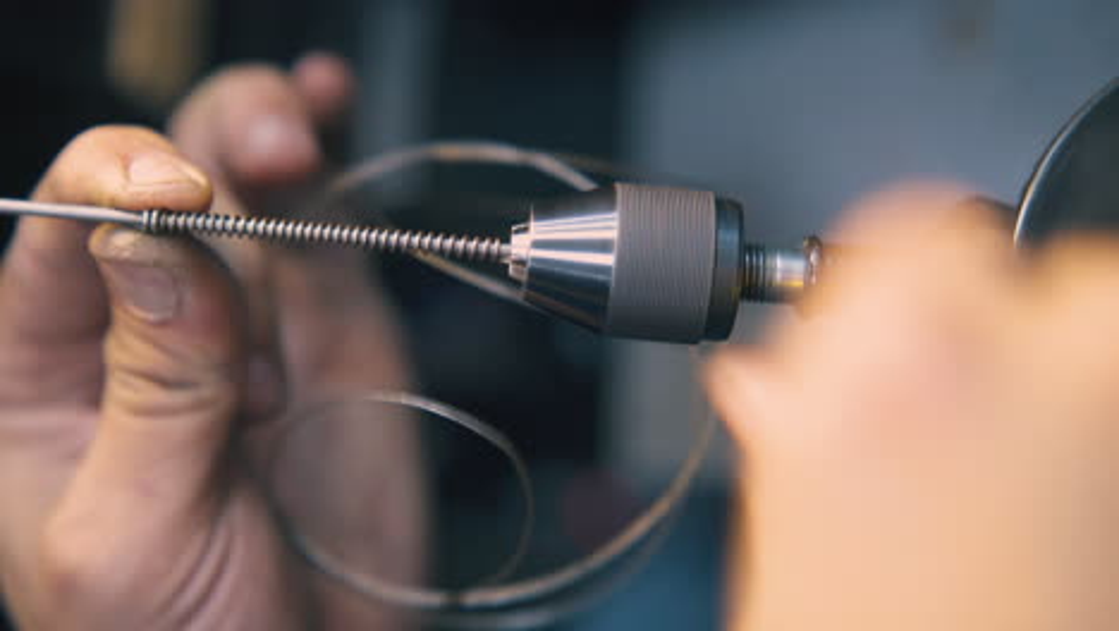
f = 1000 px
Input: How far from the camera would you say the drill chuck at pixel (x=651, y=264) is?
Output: 160 mm.
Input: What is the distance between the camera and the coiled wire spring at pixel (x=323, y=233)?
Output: 169 mm.
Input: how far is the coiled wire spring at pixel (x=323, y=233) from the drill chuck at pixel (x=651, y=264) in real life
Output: 56 mm.
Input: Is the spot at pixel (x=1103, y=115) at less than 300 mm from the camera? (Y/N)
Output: Y.
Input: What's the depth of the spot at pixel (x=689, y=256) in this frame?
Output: 160 mm.
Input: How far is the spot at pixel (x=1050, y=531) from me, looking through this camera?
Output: 165 mm.
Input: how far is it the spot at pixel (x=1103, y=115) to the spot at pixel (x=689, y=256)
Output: 72 mm.
